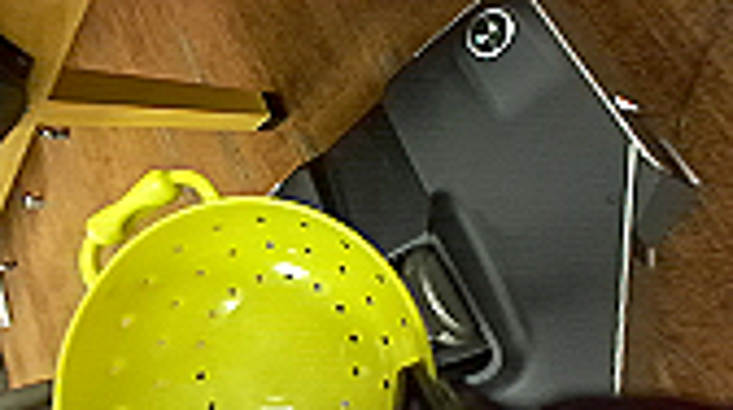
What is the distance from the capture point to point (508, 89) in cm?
46.0

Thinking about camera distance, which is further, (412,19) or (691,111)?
(412,19)

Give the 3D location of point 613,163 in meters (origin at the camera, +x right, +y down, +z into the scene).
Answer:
(0.249, -0.042, 0.396)

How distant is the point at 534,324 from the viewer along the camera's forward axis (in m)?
0.444

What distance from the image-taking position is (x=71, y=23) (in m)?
0.305

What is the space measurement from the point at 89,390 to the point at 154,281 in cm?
3.8

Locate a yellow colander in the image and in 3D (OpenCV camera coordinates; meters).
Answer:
(233, 316), at (-0.049, 0.042, 0.147)

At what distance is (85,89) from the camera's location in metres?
0.738

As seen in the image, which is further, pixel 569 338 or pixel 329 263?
pixel 569 338

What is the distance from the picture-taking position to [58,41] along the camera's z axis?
31.1 cm

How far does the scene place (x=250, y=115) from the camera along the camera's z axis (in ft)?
3.220

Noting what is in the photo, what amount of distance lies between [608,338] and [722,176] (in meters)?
0.374

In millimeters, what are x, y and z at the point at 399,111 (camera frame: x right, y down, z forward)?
(47, -132, 556)

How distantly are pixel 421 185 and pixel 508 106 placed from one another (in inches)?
6.13

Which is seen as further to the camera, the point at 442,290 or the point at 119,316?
the point at 442,290

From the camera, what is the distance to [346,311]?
0.146m

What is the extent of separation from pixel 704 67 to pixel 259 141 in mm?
1001

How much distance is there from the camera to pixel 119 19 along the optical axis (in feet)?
5.135
